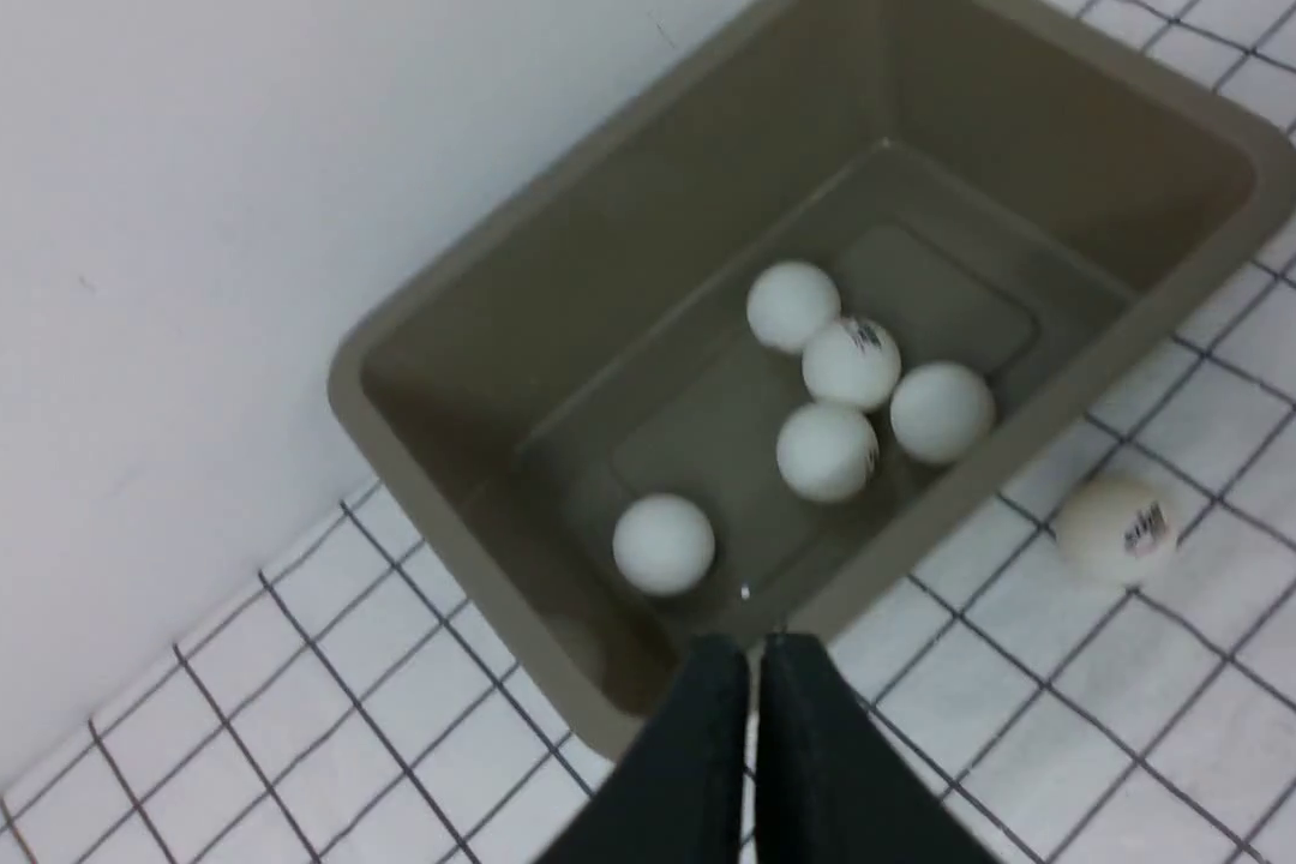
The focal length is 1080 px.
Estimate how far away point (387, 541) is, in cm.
48.3
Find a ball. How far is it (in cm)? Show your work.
Position in the image: (666, 541)
Edge pixels: (664, 495), (664, 597)
Apparent size = 597 - 495 = 102 px
Physical size ≈ 3.9 cm
Distance from the camera = focal length · physical size / apparent size = 1080 · 3.9 / 102 = 41.3 cm
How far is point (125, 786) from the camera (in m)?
0.459
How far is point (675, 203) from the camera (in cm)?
46.4
